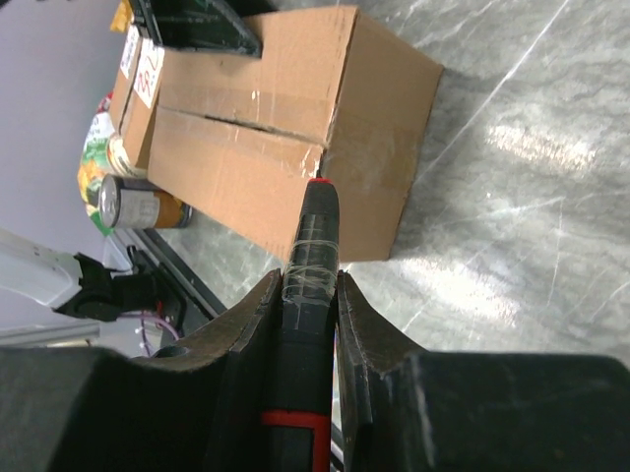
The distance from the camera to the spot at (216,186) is 32.1 centimetres.
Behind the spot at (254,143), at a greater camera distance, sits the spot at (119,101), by 23.6 centimetres.
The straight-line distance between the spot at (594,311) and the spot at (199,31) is 33.1 centimetres.
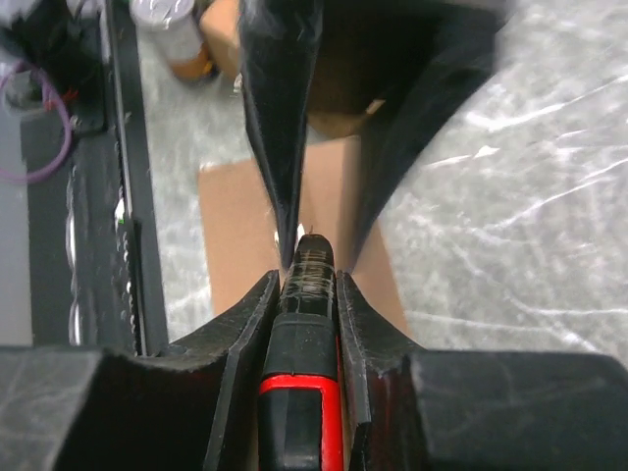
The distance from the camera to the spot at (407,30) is 11.6 centimetres.
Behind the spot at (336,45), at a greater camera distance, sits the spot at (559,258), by 31.4 centimetres.
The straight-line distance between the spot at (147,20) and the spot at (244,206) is 25.0 centimetres.
